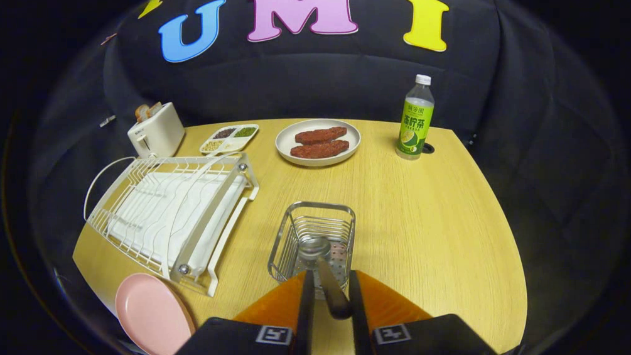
In this image, the depth of the point at [218, 127] is roughly sixty-three centimetres.
In this image, the depth of the point at [431, 191] is roughly thirty-four centimetres.
In this image, the depth of the point at [333, 259] is roughly twenty-four centimetres.
